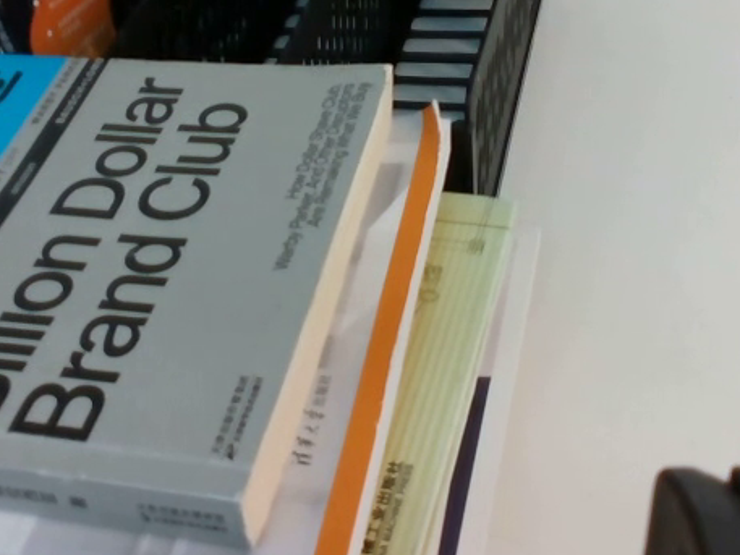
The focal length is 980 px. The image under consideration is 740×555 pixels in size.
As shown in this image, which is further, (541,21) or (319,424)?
(541,21)

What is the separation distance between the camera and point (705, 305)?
0.425 m

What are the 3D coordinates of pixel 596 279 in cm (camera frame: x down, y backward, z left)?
(0.1, -44.2, -10.0)

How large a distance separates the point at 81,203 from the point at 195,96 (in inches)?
2.39

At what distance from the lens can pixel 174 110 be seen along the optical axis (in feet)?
1.118

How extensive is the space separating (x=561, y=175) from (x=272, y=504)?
287 millimetres

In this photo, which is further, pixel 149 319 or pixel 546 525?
pixel 546 525

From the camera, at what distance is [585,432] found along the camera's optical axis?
15.26 inches

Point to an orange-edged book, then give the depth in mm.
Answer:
(376,385), 277 mm

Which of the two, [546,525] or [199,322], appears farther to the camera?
[546,525]

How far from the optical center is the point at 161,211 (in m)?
0.305

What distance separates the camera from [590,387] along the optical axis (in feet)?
1.320

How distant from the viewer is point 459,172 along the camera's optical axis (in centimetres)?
39.6

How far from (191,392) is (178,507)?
30 mm

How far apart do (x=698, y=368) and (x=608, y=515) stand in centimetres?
7.9

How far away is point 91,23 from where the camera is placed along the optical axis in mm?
504

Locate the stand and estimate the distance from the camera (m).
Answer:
[504,15], 0.447 m

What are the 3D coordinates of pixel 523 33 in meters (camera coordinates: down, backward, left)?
(-0.131, -0.530, -0.082)

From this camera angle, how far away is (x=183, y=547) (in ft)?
0.808
